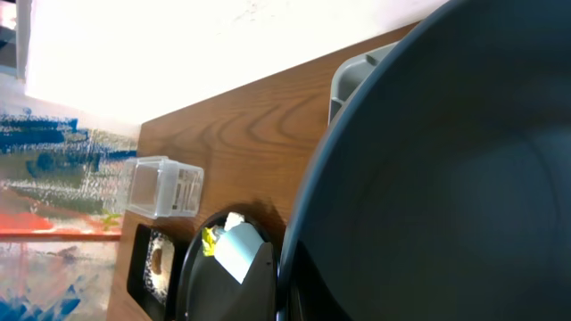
What's the depth to point (276, 94), in cm? 53
Is point (179, 92) at a shallower depth than point (50, 45)? Nope.
How far from the camera would you say point (83, 71) is, in cm? 66
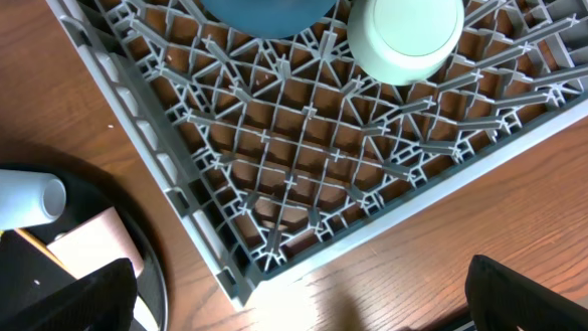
What's the depth to point (444, 120), in cm? 39
Is point (434, 311) at a shallower depth than point (128, 273)? Nope.
How far from the camera would you say point (347, 19) is, in cm? 38
